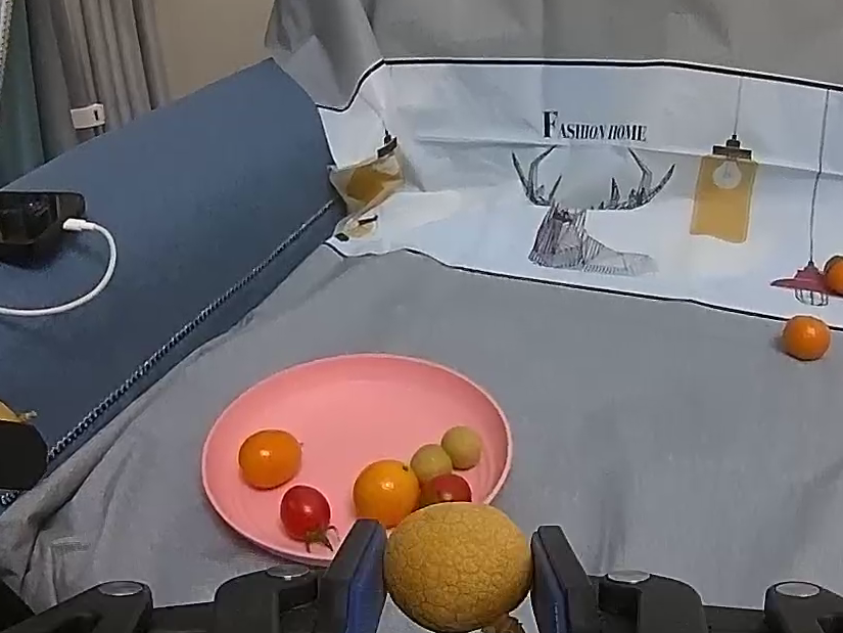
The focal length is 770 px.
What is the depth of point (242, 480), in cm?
47.9
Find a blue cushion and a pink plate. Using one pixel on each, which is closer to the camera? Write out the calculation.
Blue cushion: at (215, 195), depth ≈ 61.8 cm
Pink plate: at (357, 412), depth ≈ 53.5 cm
Comparison: 53.5 < 61.8
Closer to the camera: pink plate
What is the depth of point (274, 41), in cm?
86.2
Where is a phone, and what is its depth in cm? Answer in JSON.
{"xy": [16, 228], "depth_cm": 44.7}
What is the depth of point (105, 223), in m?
0.514
